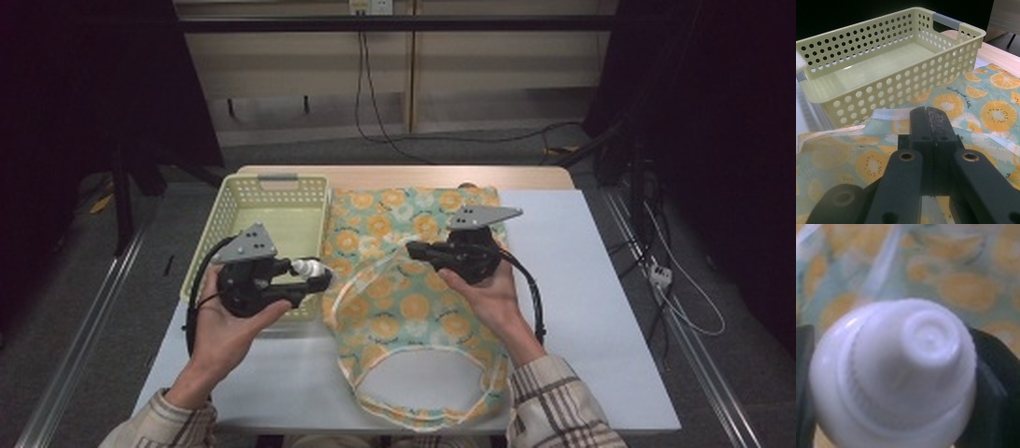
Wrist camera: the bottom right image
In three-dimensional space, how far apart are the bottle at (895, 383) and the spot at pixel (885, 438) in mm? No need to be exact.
13 millimetres
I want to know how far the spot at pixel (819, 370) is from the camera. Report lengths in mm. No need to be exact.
82 millimetres
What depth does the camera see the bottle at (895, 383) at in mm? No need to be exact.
72 millimetres
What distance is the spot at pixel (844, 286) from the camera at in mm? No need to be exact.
366 millimetres
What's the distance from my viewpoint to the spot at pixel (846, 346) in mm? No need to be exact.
81 millimetres
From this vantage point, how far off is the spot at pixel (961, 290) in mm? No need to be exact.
388 millimetres
